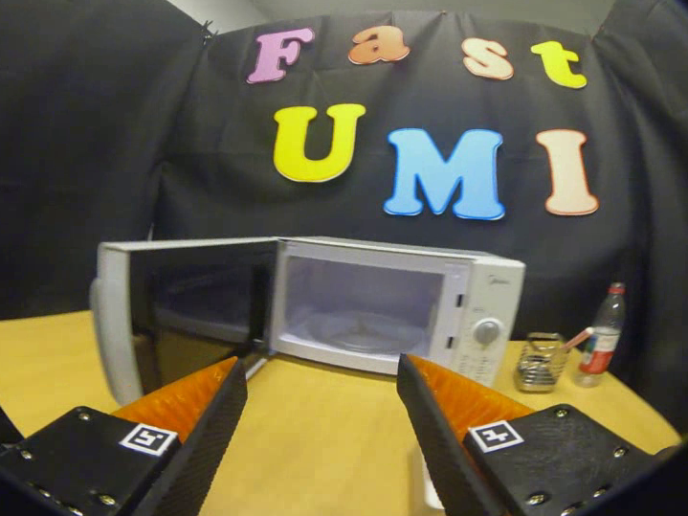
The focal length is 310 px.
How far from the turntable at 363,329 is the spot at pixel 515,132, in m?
Just about 0.755 metres.
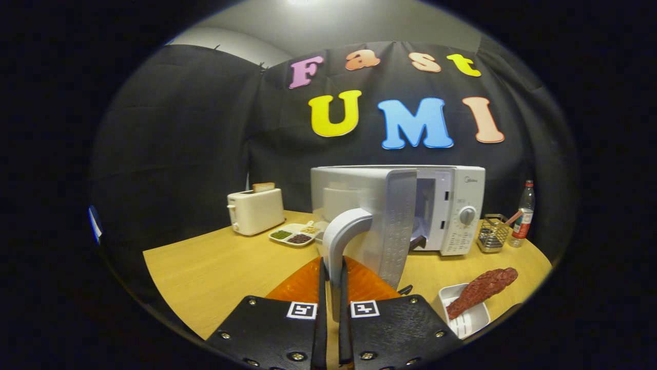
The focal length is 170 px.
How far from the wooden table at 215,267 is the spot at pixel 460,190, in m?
Just about 0.583 metres.
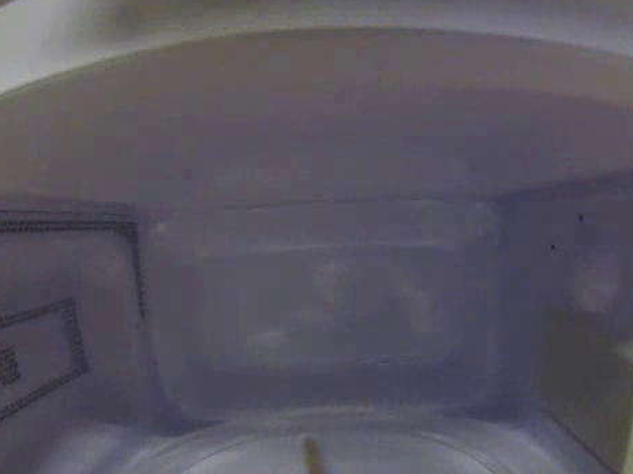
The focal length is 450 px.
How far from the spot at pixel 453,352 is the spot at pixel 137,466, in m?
Just about 0.215 metres.
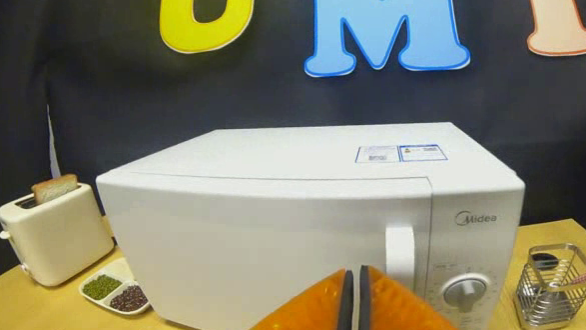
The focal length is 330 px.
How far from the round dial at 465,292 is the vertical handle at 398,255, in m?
Just about 0.082 metres.
